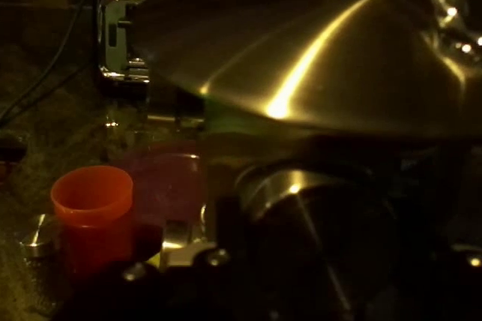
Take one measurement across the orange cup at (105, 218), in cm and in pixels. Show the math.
Physical span ≈ 6.4 cm
Edges: (62, 228), (131, 213)
Span in pixels = sqrt((131 - 62)^2 + (228 - 213)^2) = 71 px
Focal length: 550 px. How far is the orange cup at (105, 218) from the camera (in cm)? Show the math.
Depth = focal length * physical span / span in pixels = 550 * 6.4 / 71 = 49.6 cm
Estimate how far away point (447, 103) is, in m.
0.135
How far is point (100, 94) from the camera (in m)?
0.938
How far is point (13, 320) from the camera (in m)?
0.518
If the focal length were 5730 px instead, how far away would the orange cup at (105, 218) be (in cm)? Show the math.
Depth = focal length * physical span / span in pixels = 5730 * 6.4 / 71 = 516.5 cm
